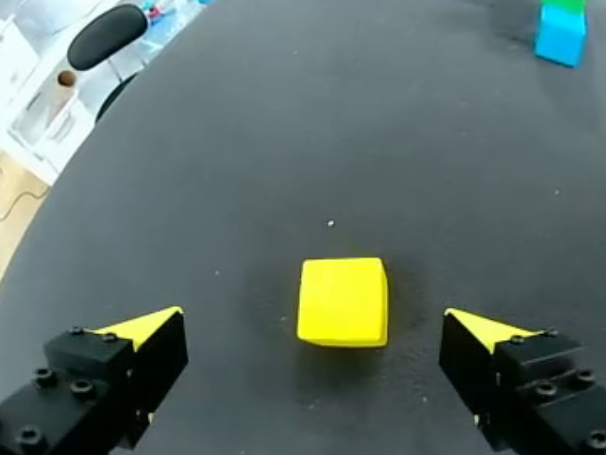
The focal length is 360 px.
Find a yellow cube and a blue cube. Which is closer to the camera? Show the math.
Yellow cube: pixel (345, 290), depth ≈ 12.2 cm
Blue cube: pixel (561, 32), depth ≈ 16.1 cm
Depths: 12.2 < 16.1
Answer: yellow cube
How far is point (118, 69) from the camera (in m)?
1.084
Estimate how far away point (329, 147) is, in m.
0.193
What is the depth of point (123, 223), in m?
0.207
